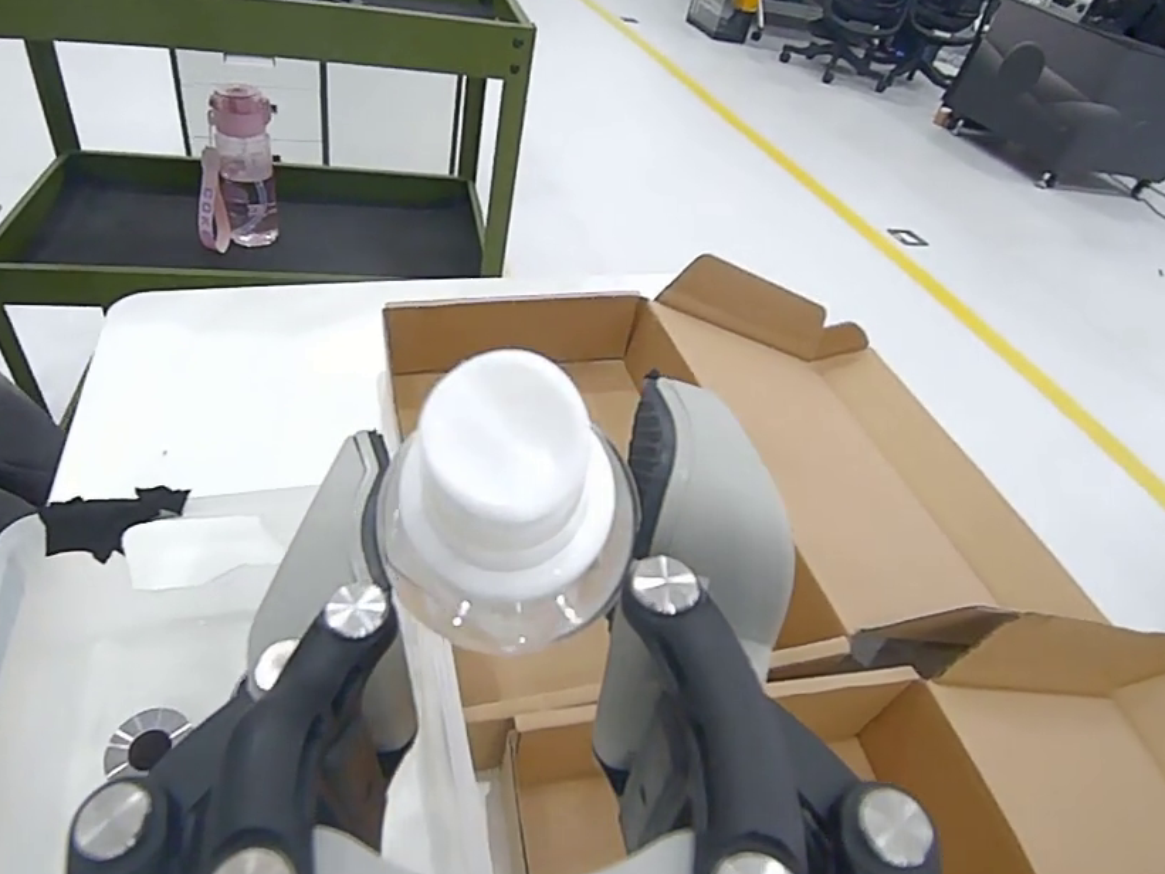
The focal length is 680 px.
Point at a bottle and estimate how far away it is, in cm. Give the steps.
Location: (239, 112)
Opposite edges: (239, 85), (247, 246)
Size in the image = √((247 − 239)² + (246 − 85)²) = 161 px
Physical size ≈ 22.1 cm
Depth = focal length × physical size ÷ size in the image = 680 × 22.1 ÷ 161 = 93.3 cm
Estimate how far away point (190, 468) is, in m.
0.468
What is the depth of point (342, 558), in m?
0.101
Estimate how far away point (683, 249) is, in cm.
205.3
